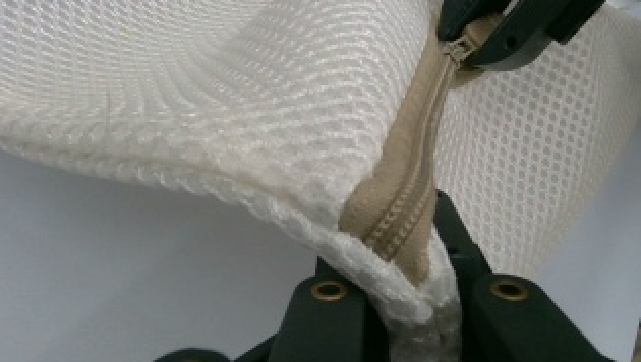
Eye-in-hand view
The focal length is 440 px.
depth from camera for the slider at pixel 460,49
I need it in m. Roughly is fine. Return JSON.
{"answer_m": 0.11}
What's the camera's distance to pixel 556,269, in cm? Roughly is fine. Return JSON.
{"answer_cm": 16}
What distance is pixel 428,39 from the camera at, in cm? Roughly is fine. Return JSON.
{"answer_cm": 11}
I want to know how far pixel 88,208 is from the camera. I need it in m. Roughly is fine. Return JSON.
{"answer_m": 0.13}
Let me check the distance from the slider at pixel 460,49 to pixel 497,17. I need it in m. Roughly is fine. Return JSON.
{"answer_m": 0.02}
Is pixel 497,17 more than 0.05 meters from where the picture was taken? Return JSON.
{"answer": true}
